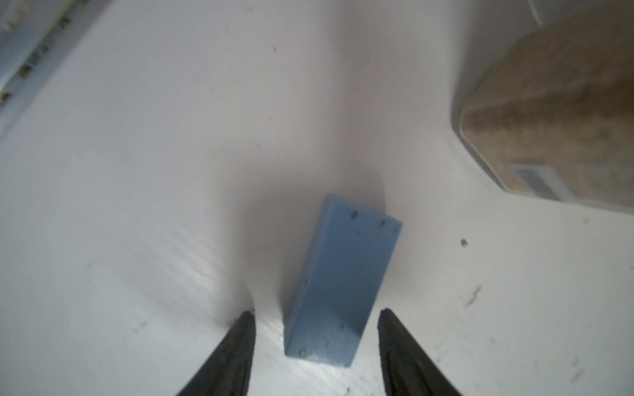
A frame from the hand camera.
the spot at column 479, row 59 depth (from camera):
9 cm
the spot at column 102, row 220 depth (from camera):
8 cm
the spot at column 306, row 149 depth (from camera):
9 cm
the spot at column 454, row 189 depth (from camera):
10 cm
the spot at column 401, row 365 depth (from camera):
7 cm
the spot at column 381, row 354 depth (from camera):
9 cm
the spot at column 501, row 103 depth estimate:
7 cm
